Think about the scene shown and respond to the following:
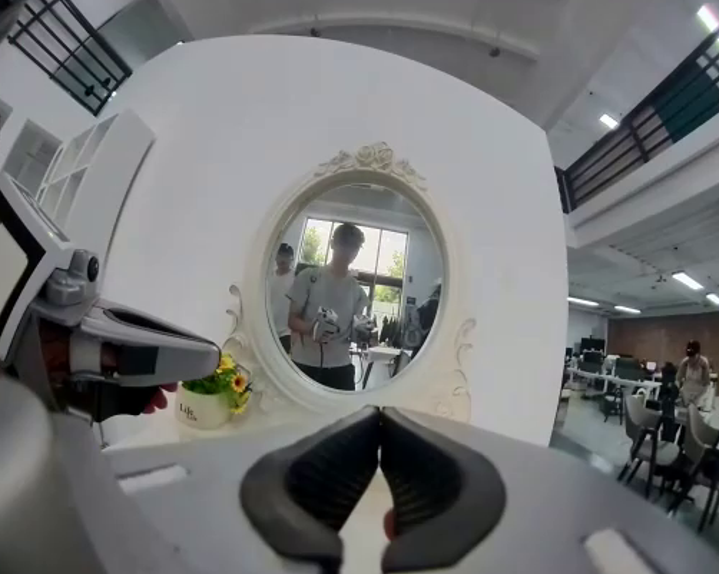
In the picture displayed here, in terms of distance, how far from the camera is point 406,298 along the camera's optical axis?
509 millimetres

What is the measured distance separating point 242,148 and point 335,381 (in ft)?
2.28

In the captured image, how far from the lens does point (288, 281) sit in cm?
51.6

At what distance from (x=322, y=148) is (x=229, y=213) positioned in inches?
11.78

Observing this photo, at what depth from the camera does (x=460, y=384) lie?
17.21 inches

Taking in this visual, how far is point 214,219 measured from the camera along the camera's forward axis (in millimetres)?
513

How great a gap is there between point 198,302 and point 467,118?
0.98 m

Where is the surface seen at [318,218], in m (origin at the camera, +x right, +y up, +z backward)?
(-0.104, 0.174, -0.537)

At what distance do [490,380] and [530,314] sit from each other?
0.21 m

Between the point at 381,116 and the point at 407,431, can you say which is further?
the point at 381,116

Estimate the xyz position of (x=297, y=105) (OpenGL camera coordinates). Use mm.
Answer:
(-207, 578, -574)

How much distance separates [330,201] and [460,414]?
0.61m

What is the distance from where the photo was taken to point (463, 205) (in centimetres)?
51.2

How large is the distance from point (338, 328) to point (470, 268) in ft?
1.15

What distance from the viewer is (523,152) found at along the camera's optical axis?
56.9 centimetres

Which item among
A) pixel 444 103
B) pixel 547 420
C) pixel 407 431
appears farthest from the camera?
pixel 444 103

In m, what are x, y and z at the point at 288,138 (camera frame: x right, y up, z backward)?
(-0.207, 0.425, -0.547)

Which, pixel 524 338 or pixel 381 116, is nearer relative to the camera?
pixel 524 338

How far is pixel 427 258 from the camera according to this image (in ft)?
1.70

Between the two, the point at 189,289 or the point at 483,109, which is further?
the point at 483,109

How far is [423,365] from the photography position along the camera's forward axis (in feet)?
1.45

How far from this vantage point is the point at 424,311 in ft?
1.64

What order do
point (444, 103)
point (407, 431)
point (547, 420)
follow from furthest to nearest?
point (444, 103) > point (547, 420) > point (407, 431)
